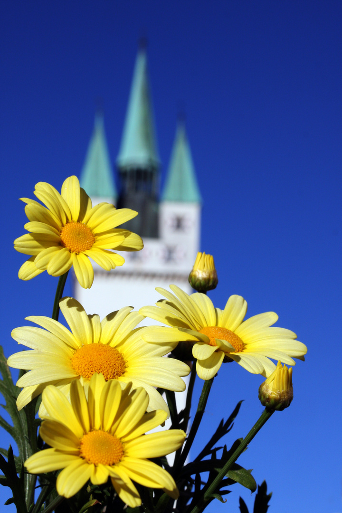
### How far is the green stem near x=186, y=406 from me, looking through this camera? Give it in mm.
It's roughly 340 millimetres from the lens.

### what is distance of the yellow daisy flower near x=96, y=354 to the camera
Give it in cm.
Its depth is about 33.2 centimetres.

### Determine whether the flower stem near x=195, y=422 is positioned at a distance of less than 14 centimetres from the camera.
Nope.

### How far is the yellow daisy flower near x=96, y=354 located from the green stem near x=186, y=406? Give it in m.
About 0.039 metres, straight-line.

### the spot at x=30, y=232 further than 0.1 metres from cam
Yep.

